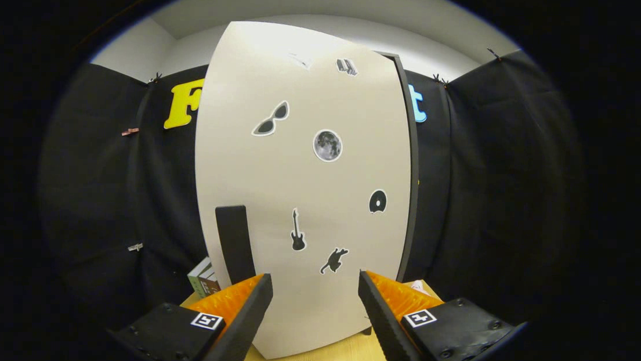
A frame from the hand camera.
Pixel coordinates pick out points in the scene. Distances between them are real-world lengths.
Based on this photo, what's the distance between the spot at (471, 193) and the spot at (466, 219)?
Roughly 0.174 m.
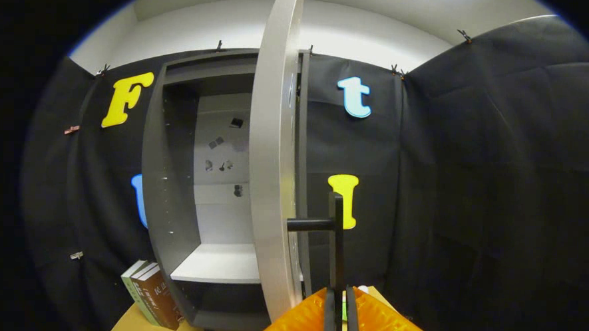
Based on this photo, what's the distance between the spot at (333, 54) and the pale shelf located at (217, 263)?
Roughly 1.389 m.
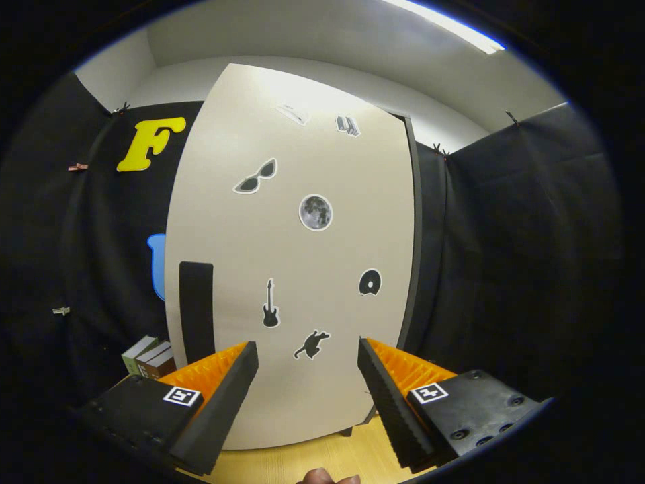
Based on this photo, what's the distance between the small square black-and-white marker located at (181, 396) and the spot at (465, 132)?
Roughly 2.333 m.
